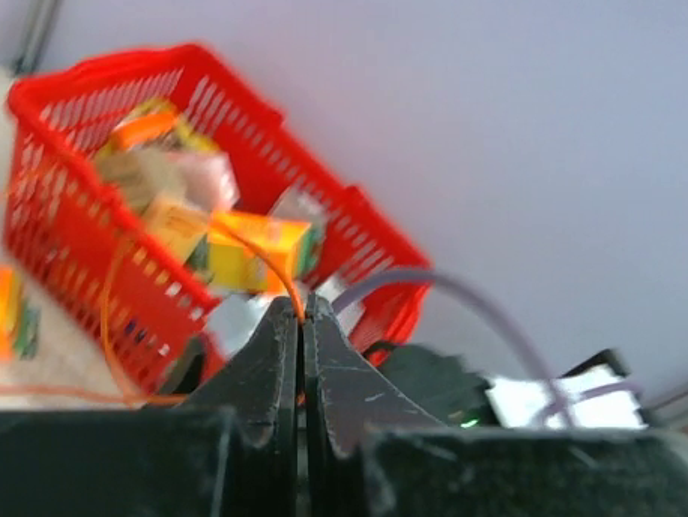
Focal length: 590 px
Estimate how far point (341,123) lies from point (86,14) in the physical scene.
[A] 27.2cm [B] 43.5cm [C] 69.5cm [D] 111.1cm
B
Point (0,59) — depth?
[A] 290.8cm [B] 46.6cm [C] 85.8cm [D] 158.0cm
C
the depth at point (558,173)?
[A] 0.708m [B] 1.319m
A
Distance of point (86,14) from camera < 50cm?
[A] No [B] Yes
A
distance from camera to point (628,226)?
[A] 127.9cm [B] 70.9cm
B
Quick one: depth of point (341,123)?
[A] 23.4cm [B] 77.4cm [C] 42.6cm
B
